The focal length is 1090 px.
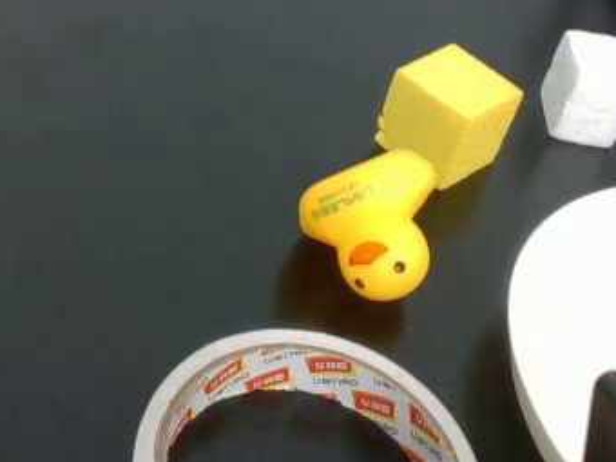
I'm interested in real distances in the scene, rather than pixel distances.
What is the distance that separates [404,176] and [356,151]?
52 mm

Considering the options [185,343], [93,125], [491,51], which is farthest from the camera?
[491,51]

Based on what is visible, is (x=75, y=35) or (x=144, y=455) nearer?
(x=144, y=455)

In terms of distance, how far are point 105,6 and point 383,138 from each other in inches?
5.41

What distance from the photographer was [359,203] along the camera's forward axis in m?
0.38

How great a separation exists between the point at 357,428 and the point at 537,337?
0.07 metres

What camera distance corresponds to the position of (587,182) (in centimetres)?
46.2

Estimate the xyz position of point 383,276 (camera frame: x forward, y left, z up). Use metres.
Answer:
(0.369, -0.025, -0.015)

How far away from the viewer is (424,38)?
512 mm

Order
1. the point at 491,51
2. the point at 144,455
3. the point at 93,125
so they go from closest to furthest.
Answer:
1. the point at 144,455
2. the point at 93,125
3. the point at 491,51

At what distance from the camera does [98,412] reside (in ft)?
1.04

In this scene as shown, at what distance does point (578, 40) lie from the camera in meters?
0.47

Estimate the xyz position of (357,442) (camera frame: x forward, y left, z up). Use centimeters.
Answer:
(33.2, -1.5, -6.3)

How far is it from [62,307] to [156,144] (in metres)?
0.09

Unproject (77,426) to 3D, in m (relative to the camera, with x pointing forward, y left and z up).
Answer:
(0.314, 0.066, -0.056)

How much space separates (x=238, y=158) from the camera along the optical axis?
1.369 feet

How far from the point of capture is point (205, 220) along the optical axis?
38.8 centimetres

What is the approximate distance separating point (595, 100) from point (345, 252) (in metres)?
0.15

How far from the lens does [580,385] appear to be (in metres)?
0.36

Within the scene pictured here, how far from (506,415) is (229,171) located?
135 mm

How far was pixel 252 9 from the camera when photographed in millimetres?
496

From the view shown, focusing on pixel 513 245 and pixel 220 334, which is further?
pixel 513 245

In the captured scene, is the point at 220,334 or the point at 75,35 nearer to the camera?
the point at 220,334
